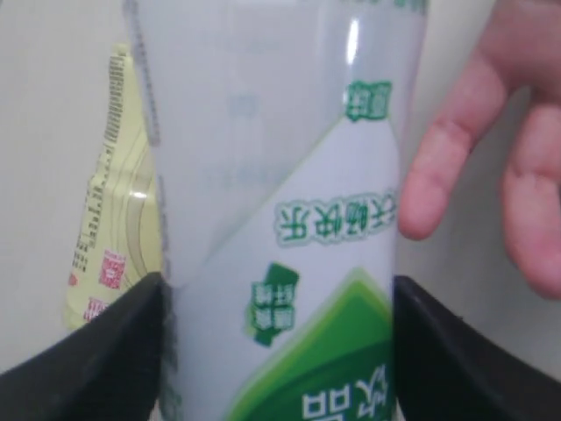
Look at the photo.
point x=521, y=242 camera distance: 14 cm
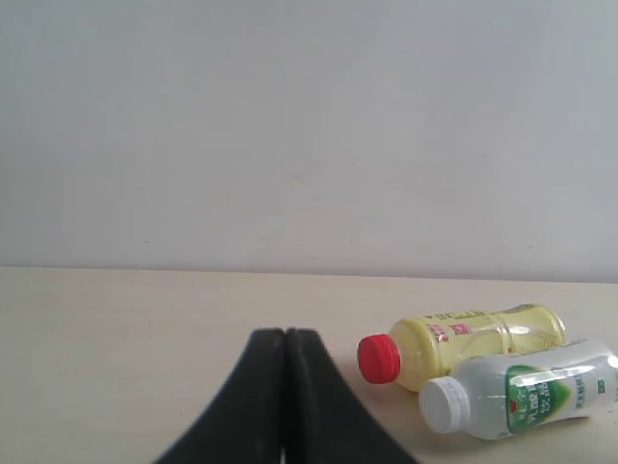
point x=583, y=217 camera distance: 79 cm
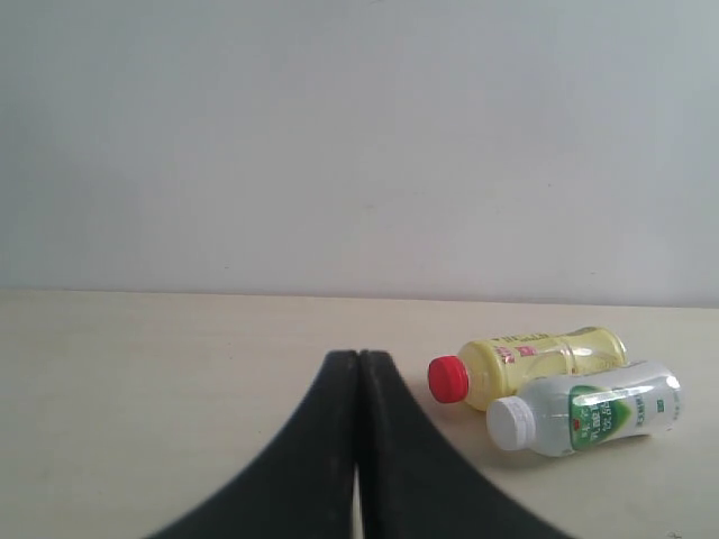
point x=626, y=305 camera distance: 81 cm
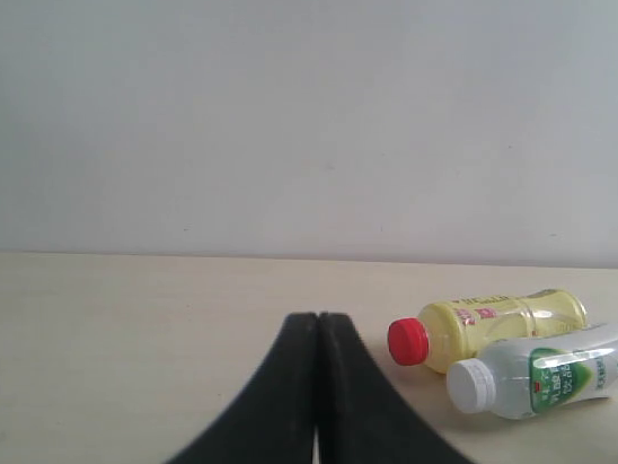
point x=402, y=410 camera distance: 8 cm
